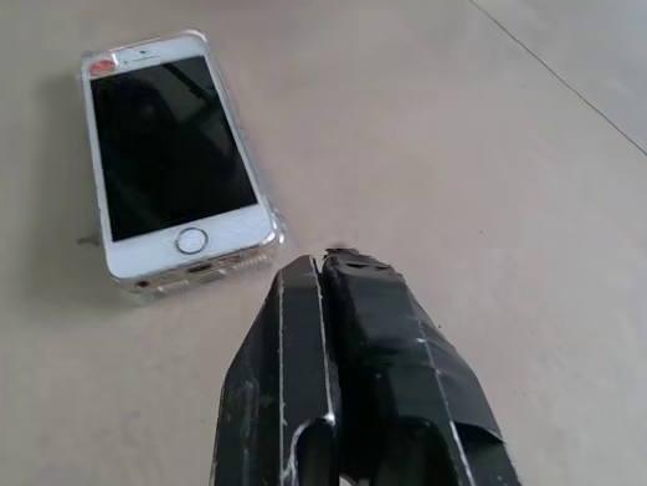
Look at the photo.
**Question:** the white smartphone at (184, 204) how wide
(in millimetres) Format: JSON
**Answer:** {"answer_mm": 56}

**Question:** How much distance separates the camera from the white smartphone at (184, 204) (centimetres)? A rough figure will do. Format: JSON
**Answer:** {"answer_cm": 17}

